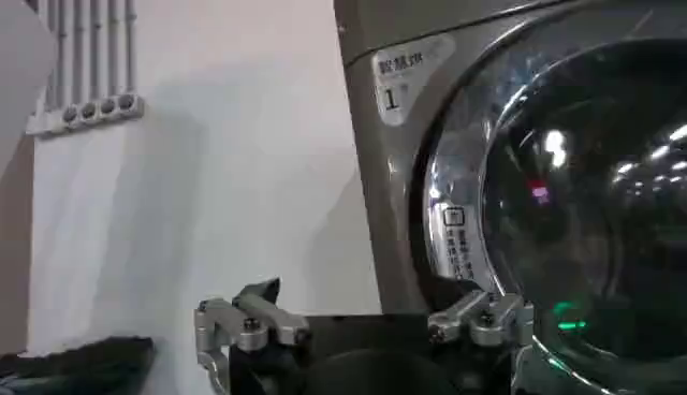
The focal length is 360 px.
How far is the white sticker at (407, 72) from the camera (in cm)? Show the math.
True size ≈ 8.8 cm
Endpoints: (378, 52), (425, 85)
Size in pixels = √((425 − 378)² + (85 − 52)²) = 57 px
Depth = focal length × true size / size in pixels = 360 × 8.8 / 57 = 55.6 cm
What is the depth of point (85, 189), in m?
1.502
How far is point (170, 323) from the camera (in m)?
1.319
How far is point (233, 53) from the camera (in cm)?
148.8
